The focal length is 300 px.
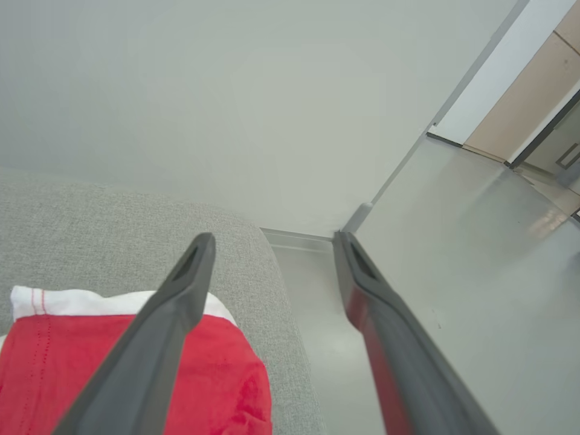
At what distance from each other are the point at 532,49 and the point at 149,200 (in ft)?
10.487

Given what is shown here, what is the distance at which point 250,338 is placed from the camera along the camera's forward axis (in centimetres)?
27.7

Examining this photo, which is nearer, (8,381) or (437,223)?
(8,381)

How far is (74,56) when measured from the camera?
1.603ft

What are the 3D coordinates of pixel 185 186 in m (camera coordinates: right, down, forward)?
(-0.269, -0.080, 0.743)

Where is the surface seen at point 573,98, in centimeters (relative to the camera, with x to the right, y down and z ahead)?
(261.6, -110.5, 285.8)

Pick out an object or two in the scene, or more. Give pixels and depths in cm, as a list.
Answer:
- floor [467, 241]: 164.5 cm

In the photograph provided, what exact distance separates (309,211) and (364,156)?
225 millimetres

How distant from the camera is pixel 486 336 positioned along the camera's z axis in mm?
1152

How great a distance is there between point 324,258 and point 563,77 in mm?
3103

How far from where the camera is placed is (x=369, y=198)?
3.063ft

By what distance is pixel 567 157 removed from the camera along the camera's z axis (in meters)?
3.325

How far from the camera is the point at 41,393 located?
0.147 meters

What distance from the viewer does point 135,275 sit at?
261 millimetres

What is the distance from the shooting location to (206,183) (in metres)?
0.754

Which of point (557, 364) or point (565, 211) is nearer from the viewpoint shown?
point (557, 364)

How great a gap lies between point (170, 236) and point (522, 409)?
1.224 metres
